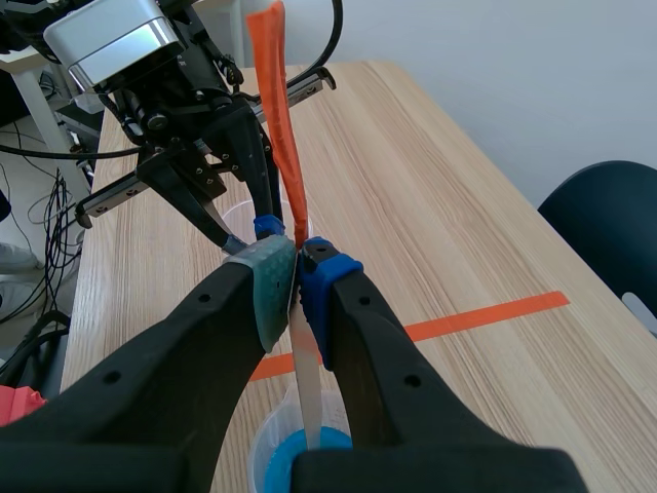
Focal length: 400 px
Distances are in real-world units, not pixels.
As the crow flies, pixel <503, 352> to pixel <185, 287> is 34.7cm.
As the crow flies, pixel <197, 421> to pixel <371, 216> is 47.2cm.
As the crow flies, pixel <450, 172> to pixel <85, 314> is 51.4cm.
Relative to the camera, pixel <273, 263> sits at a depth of 11.1cm.
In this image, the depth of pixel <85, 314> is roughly 41.4cm.
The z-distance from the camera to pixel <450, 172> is 61.5cm.
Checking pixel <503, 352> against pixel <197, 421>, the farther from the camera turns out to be pixel <503, 352>.
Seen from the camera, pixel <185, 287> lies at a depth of 44.4cm.
